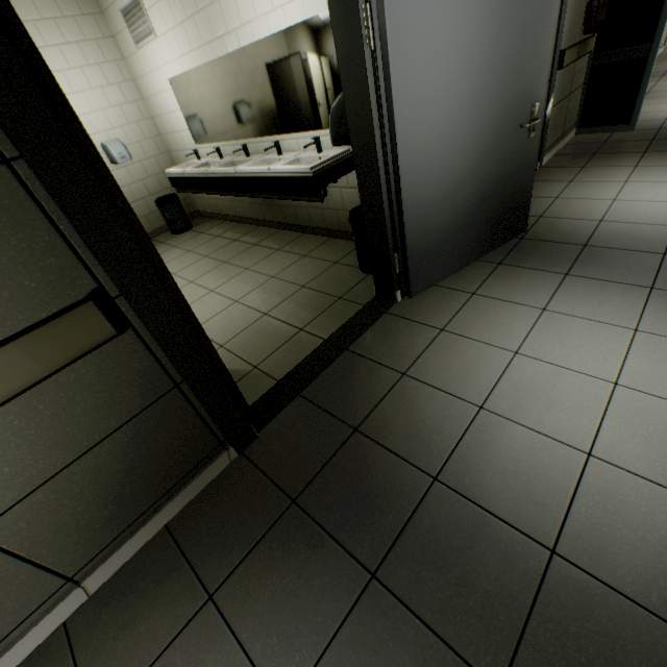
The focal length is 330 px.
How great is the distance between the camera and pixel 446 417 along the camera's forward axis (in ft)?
6.08

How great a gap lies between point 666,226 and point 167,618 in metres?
4.28

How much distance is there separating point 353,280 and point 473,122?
1.53 meters

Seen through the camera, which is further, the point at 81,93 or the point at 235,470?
the point at 81,93

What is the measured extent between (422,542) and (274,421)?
1064mm

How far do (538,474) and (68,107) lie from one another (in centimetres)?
226

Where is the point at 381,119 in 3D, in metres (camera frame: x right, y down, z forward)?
(0.29, -1.28, 2.00)

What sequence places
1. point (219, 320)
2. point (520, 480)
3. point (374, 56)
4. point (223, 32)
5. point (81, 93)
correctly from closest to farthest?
point (520, 480)
point (374, 56)
point (219, 320)
point (223, 32)
point (81, 93)

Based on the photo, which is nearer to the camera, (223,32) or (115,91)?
(223,32)

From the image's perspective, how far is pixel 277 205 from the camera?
451 cm

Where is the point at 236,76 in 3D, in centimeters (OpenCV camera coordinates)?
(-106, -281, 364)

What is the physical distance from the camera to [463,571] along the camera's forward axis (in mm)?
1311

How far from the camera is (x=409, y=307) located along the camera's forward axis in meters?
2.69

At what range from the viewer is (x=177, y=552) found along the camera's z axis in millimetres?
1607

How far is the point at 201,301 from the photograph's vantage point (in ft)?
11.7

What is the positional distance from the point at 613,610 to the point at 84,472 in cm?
204

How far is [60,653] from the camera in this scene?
1.39m

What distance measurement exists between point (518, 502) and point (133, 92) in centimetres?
688

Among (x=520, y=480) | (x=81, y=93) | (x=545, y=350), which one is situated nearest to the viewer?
(x=520, y=480)

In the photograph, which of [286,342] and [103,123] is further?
[103,123]

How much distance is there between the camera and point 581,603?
46.0 inches

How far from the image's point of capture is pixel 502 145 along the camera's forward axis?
2.50 meters

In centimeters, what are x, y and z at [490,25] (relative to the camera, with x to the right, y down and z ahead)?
(94, -185, 201)
